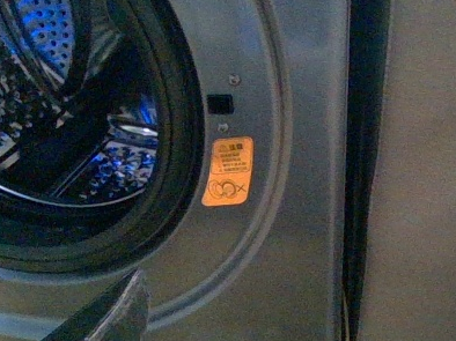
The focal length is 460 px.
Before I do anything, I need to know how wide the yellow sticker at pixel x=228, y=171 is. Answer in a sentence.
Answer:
The width of the yellow sticker at pixel x=228, y=171 is 3.3 cm.
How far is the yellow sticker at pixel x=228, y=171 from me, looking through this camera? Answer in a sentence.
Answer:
The estimated depth of the yellow sticker at pixel x=228, y=171 from the camera is 35.2 cm.
